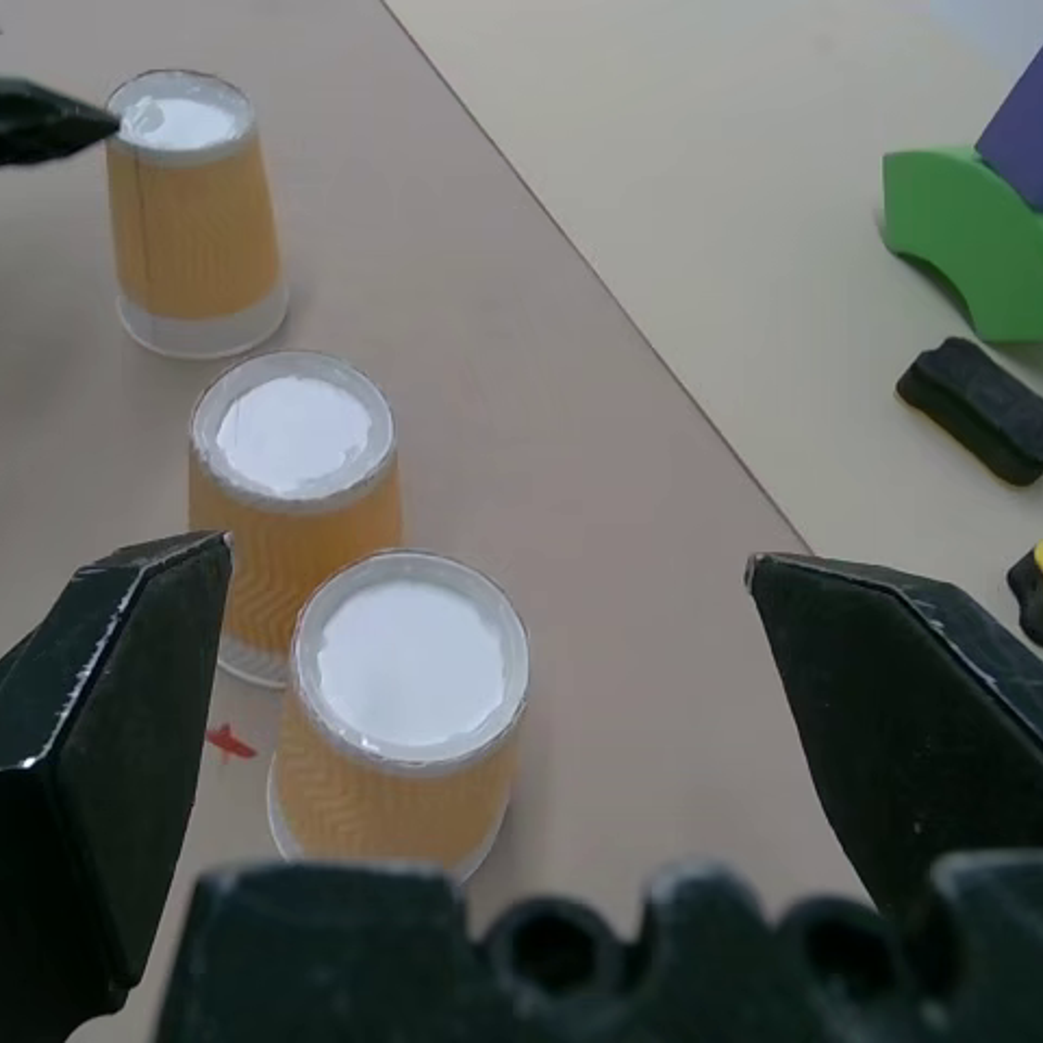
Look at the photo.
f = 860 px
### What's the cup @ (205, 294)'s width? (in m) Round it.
0.06 m

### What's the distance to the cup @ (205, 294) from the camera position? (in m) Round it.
0.32 m

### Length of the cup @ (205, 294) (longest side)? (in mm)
101 mm

